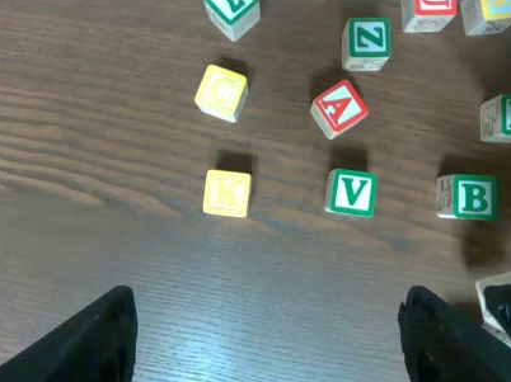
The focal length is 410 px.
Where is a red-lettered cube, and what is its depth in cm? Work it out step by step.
Position in the image: (340, 109)
Edges: (318, 122), (358, 96)
Apparent size = √((358 − 318)² + (122 − 96)²) = 48 px
Physical size ≈ 3.4 cm
Distance = focal length × physical size ÷ apparent size = 410 × 3.4 ÷ 48 = 29.0 cm
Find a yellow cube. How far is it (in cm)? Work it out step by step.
Position in the image: (226, 198)
Edges: (204, 191), (250, 196)
Apparent size = √((250 − 204)² + (196 − 191)²) = 46 px
Physical size ≈ 3.1 cm
Distance = focal length × physical size ÷ apparent size = 410 × 3.1 ÷ 46 = 27.6 cm
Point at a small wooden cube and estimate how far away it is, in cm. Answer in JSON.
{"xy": [492, 5], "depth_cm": 29.5}
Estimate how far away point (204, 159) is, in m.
0.318
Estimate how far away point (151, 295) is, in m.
0.308
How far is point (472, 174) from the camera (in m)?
0.284
